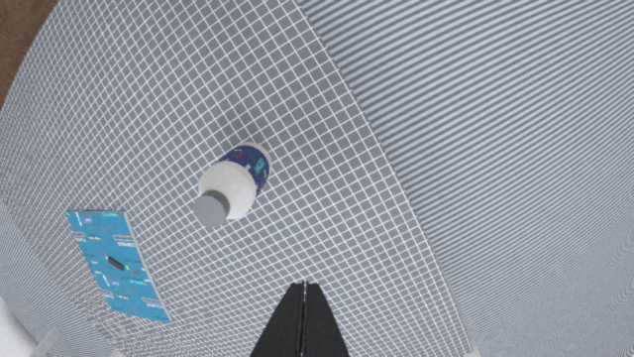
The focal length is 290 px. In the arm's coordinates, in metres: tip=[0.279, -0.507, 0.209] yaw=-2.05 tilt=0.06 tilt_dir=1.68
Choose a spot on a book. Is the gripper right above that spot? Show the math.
Book: pixel (126, 250)
Going straight down, the gripper lands at: (325, 148)
Offset right in the image ≈ -0.333 m
Offset up in the image ≈ -0.174 m
Image right, in the arm's axes = (cos(yaw), sin(yaw)) = (cos(-2.05), sin(-2.05)) = (-0.461, -0.887)
Image up, in the arm's axes = (-sin(yaw), cos(yaw)) = (0.887, -0.461)
Move = offset right × image right + offset up × image up = -0.333 × (-0.461, -0.887) + (-0.174) × (0.887, -0.461) = (-0.001, 0.376) m
Goal = tip + move = (0.279, -0.507) + (-0.001, 0.376) = (0.278, -0.131) m
Distance to move = √((-0.001)² + 0.376²) = 0.376 m
Lined up (within 0.02 m)? 0.376 ≥ 0.02, so no
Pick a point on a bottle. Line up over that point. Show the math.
Bottle: pixel (232, 183)
Going straight down, the gripper lands at: (325, 148)
Offset right in the image ≈ -0.079 m
Offset up in the image ≈ -0.006 m
Image right, in the arm's axes = (cos(yaw), sin(yaw)) = (cos(-2.05), sin(-2.05)) = (-0.461, -0.887)
Image up, in the arm's axes = (-sin(yaw), cos(yaw)) = (0.887, -0.461)
Move = offset right × image right + offset up × image up = -0.079 × (-0.461, -0.887) + (-0.006) × (0.887, -0.461) = (0.031, 0.073) m
Goal = tip + move = (0.279, -0.507) + (0.031, 0.073) = (0.310, -0.434) m
Distance to move = √(0.031² + 0.073²) = 0.079 m
Already lined up (within 0.02 m)? 0.079 ≥ 0.02, so no
